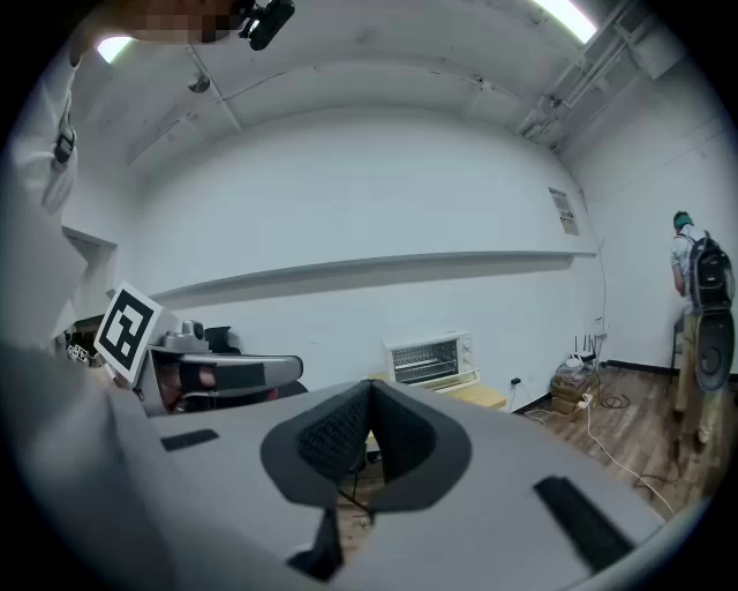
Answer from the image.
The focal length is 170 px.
distance camera to point column 268, row 339 = 1.106 m
point column 235, row 297 distance from viewpoint = 1.108 m
closest to lens, point column 477, row 152 or point column 240, row 245 = point column 240, row 245
point column 225, row 321 camera depth = 1.083 m
point column 235, row 297 to point column 240, row 245 straight line = 0.393 m
point column 331, row 367 depth from viewpoint = 1.129 m
